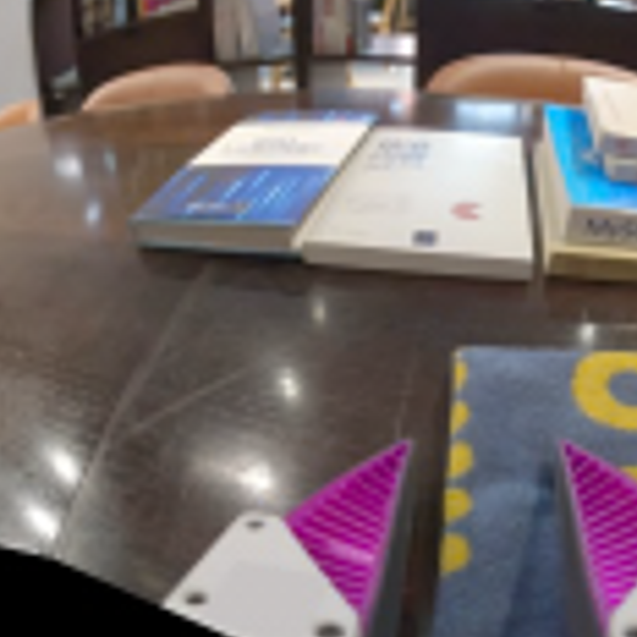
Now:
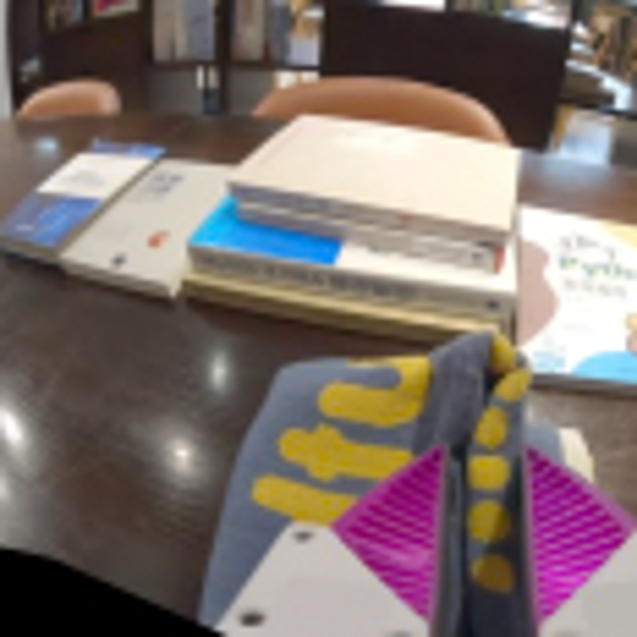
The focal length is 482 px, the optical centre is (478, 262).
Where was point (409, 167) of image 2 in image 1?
out of view
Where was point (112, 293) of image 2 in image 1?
[422, 283]
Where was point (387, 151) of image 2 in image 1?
out of view
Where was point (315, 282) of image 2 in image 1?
out of view
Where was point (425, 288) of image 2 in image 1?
out of view
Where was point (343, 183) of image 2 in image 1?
out of view
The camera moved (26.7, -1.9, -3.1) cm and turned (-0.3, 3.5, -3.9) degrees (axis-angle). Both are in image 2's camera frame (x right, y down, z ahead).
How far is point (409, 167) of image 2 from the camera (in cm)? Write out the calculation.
Match in image 1: out of view, so can't triangulate
Depth ≈ 39.5 cm
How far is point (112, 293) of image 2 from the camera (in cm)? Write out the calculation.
Match in image 1: (422, 283)
Lens distortion: too large to triangulate
Depth ≈ 32.9 cm
